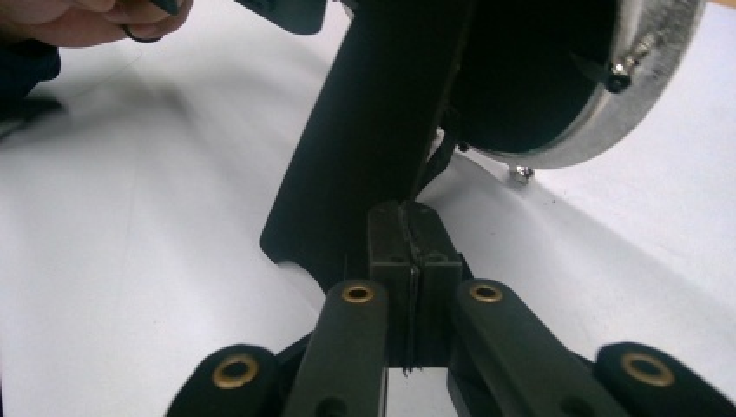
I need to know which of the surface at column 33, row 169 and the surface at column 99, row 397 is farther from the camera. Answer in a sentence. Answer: The surface at column 33, row 169 is the more distant one.
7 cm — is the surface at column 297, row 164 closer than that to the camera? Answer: no
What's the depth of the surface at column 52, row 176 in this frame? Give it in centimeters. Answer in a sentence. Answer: It's roughly 21 cm from the lens.
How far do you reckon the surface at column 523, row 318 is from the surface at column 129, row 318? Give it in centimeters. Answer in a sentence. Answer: It's about 16 cm.
